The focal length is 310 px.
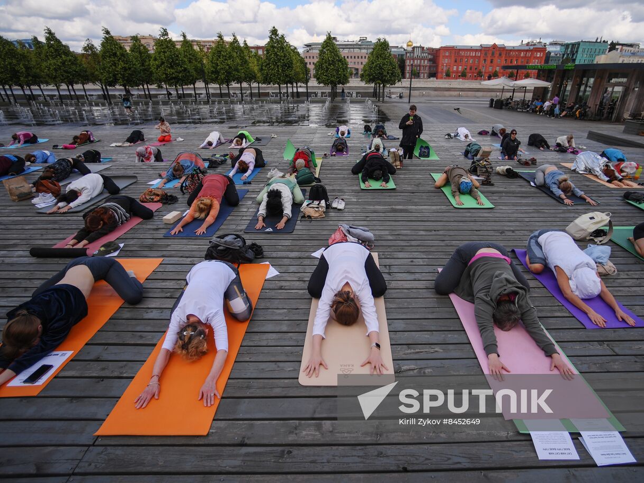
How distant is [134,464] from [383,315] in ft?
9.53

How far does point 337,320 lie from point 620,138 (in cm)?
1601

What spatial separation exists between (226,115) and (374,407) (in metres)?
21.6

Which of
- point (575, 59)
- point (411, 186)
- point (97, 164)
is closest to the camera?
point (411, 186)

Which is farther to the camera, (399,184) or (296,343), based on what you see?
(399,184)

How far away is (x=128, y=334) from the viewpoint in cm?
370

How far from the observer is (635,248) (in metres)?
5.36

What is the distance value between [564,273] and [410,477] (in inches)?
136

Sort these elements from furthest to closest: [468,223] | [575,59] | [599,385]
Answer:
[575,59], [468,223], [599,385]

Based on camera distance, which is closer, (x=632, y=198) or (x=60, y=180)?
(x=632, y=198)

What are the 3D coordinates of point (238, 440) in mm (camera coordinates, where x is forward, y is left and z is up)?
(2635, 720, -1706)

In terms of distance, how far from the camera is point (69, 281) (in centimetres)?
379

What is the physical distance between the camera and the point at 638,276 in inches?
190

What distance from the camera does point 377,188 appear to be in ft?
26.7

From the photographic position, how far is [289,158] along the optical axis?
1085 centimetres

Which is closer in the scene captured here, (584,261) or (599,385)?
(599,385)

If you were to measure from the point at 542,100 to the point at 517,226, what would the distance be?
23241 millimetres

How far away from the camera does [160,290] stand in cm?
447

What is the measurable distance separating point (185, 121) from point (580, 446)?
68.9ft

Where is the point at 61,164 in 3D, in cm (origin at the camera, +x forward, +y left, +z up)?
(872, 757, 224)

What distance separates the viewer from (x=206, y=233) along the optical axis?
6.01 m

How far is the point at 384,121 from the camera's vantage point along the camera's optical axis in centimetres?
1812

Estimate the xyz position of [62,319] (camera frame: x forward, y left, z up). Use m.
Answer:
(3.43, 2.97, -0.89)
